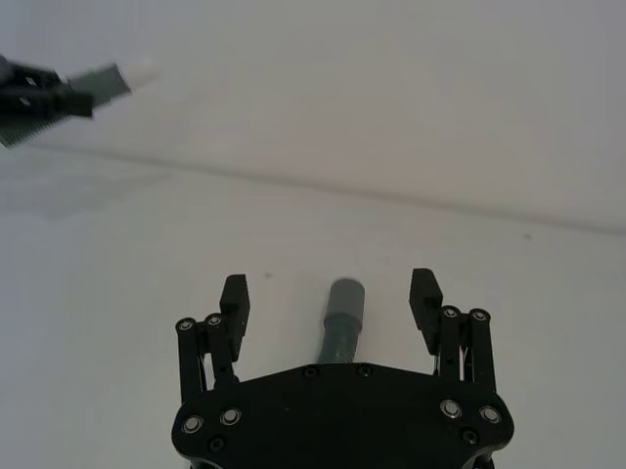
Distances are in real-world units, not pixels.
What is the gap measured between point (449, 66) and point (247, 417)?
325 millimetres

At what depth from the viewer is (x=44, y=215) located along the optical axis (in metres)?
0.376

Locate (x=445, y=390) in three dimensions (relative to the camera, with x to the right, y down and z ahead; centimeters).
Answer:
(3.7, 4.5, 10.9)

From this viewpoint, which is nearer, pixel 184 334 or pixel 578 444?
pixel 184 334

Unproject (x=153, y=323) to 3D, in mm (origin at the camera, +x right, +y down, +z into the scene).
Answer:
(-120, 67, 284)

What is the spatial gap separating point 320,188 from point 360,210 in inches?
2.29

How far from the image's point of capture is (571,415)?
24.1cm

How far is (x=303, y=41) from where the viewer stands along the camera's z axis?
0.346 meters

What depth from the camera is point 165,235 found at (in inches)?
14.25

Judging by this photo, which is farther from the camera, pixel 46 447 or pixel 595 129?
pixel 595 129

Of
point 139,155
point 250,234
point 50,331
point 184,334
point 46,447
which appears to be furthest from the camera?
point 139,155

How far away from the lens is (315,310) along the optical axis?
304 millimetres

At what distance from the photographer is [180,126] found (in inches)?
17.40

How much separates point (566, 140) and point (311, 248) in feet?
0.810

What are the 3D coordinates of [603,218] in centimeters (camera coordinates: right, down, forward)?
(28.4, -1.6, 37.5)

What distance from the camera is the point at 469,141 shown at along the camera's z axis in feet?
1.191

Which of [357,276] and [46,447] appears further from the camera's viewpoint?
[357,276]

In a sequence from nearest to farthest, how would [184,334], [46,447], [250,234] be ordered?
1. [184,334]
2. [46,447]
3. [250,234]

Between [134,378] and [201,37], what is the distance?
31.0cm

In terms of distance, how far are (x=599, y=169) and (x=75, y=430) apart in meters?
0.453

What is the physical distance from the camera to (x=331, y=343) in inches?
9.55

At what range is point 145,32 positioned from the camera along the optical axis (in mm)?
381

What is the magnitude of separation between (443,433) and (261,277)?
0.799ft
